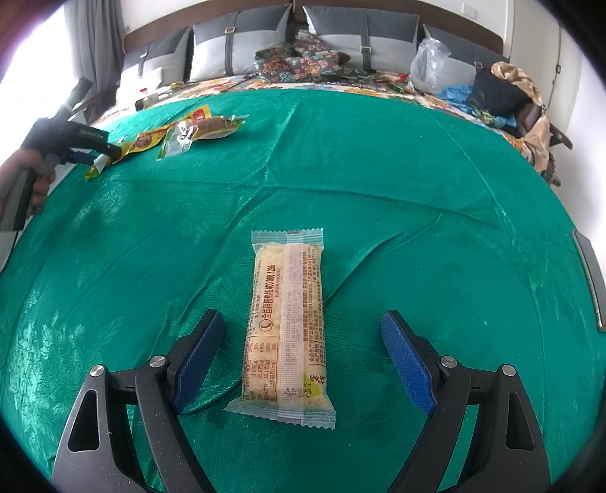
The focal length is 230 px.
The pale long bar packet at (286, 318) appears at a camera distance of 102 millimeters.
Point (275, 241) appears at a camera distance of 139 millimeters.
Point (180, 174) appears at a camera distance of 212 millimeters.
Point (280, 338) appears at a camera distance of 95 millimeters.
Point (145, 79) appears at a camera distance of 850 millimeters.
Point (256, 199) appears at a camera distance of 181 millimeters.
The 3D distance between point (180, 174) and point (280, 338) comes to 203 millimeters.
